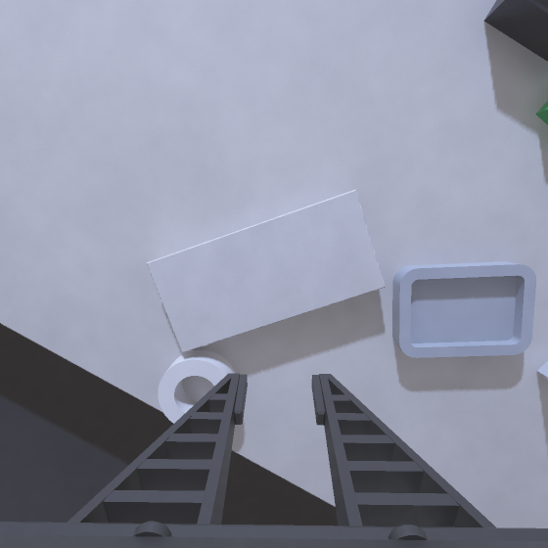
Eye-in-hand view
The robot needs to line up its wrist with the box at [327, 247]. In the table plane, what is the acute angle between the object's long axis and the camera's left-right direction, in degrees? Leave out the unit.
19

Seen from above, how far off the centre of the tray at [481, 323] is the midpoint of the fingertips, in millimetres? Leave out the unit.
128

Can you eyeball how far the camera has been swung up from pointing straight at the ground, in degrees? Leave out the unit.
9

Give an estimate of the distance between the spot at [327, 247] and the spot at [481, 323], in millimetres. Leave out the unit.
126

